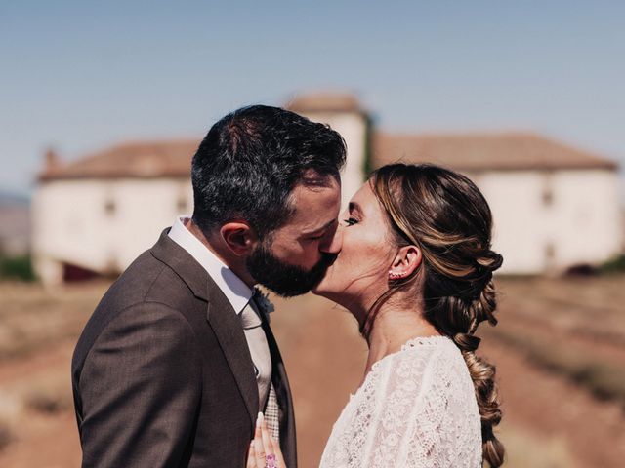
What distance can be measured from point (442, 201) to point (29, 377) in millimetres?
14184

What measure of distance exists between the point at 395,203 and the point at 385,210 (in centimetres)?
5

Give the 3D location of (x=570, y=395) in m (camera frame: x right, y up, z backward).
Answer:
(4.88, -3.06, -14.60)

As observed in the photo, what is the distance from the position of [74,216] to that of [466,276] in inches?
2265

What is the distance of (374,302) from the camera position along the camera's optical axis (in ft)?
10.6

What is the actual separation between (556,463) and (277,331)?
48.0ft

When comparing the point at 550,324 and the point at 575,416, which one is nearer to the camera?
the point at 575,416

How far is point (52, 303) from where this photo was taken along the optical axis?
3434 cm

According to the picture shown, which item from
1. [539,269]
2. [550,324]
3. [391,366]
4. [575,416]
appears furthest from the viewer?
[539,269]

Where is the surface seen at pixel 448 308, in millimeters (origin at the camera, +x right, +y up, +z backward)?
(558, -306, -3160)

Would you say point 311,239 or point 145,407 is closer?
point 145,407

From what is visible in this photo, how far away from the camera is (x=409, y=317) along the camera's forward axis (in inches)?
125

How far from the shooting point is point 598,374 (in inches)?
583

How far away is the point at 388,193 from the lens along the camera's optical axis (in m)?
3.17

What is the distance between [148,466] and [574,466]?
8913mm

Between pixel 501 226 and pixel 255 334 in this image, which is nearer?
pixel 255 334

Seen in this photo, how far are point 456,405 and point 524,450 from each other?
297 inches

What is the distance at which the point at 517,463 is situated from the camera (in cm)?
941

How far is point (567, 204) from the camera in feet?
183

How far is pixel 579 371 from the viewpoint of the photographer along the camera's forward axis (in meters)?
15.5

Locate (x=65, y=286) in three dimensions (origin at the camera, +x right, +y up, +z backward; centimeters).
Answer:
(-1657, -351, -5188)

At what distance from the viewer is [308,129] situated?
9.04ft

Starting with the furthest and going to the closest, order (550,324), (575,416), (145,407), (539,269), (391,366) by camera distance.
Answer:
(539,269) > (550,324) > (575,416) > (391,366) > (145,407)
